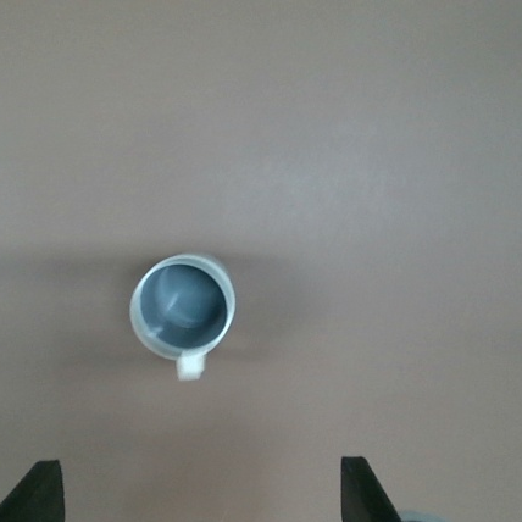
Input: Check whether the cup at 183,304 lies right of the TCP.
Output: no
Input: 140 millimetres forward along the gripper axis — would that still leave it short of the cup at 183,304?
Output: yes
